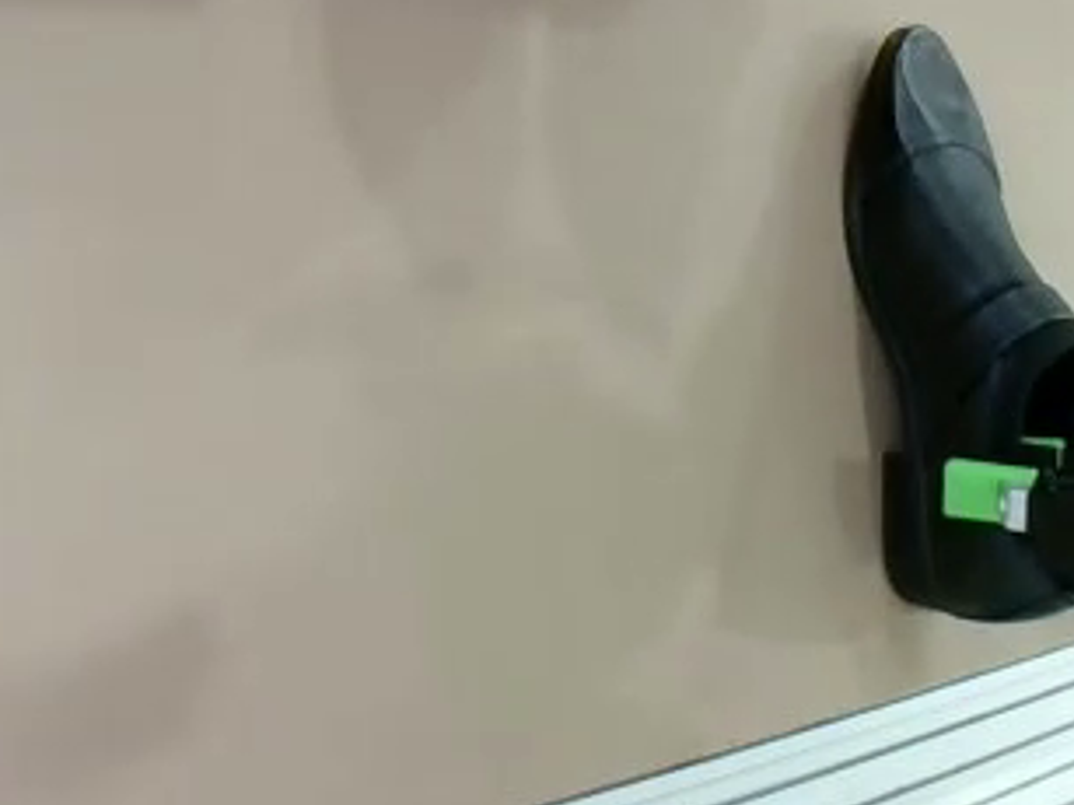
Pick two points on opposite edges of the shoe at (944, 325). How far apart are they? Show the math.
Physical span ≈ 8.7 cm
Edges: (875, 334), (1070, 311)
Span in the image = √((1070 − 875)² + (334 − 311)²) = 196 px
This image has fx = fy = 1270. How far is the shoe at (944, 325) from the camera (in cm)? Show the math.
Distance from the camera = focal length × physical span / span in the image = 1270 × 8.7 / 196 = 56.4 cm
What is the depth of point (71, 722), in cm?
38.1
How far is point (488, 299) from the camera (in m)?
0.46
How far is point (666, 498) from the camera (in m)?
0.51
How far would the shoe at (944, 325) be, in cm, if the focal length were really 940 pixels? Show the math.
Distance from the camera = focal length × physical span / span in the image = 940 × 8.7 / 196 = 41.7 cm
